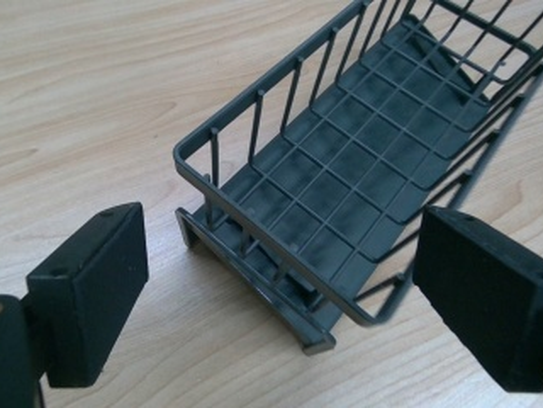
Find the basket. Give the pixel, then the depth in m. Write 'n/a' for anything that's not in the picture.

<360, 170>, 0.251 m

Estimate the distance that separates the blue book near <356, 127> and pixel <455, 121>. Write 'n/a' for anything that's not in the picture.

n/a

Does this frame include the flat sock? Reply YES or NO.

NO

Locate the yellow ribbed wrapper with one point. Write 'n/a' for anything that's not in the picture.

n/a

What's the z-distance of pixel <177, 126> from the camera?

0.256 m

